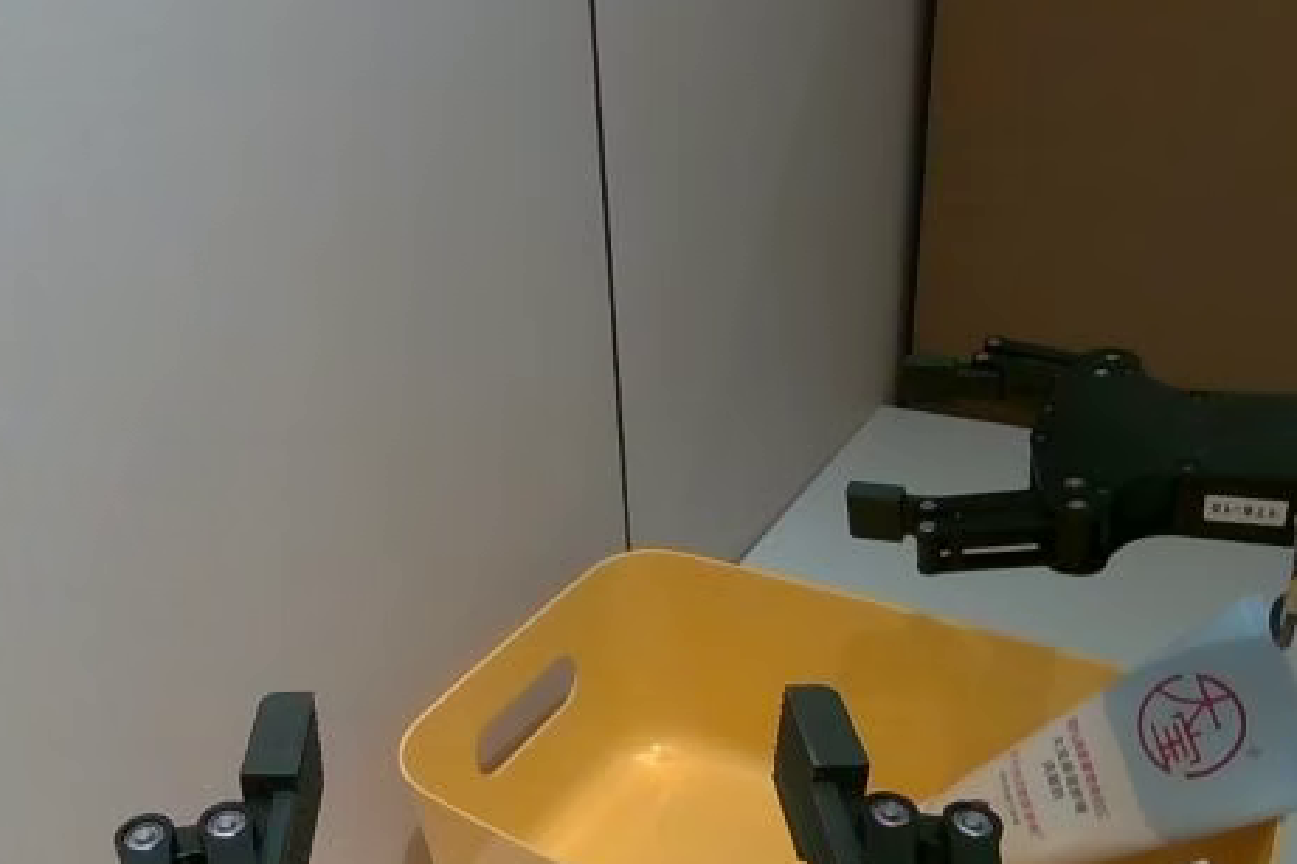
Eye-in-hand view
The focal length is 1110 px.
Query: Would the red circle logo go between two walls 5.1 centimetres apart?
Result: Yes
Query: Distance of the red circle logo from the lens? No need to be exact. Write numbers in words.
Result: Thirty-nine centimetres
